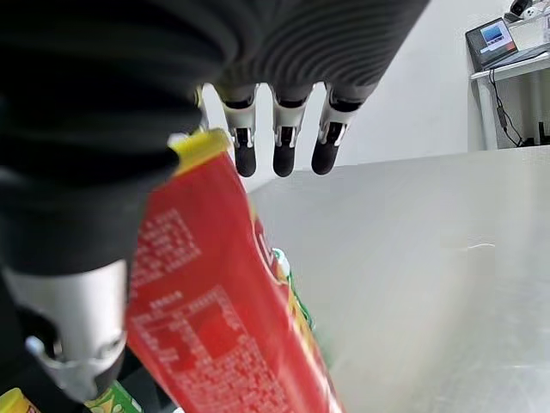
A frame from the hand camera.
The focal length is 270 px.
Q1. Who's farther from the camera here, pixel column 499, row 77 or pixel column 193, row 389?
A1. pixel column 499, row 77

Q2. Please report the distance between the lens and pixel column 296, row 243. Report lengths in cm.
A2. ~41.6 centimetres

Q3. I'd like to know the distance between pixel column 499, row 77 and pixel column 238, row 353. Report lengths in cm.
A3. ~151.0 centimetres

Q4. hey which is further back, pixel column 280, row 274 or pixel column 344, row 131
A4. pixel column 344, row 131

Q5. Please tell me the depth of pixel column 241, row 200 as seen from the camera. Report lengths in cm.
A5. ~8.9 centimetres

